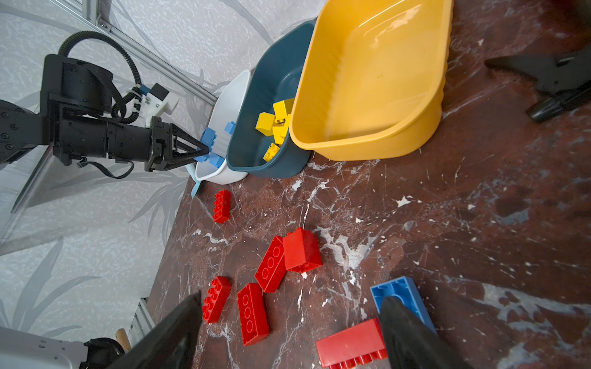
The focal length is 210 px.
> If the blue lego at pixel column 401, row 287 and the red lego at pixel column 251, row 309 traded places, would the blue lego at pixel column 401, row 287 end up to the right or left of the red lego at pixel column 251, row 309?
left
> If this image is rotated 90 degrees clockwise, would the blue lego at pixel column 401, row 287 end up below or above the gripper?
below
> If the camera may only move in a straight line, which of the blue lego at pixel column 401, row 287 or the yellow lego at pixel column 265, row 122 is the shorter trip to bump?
the blue lego
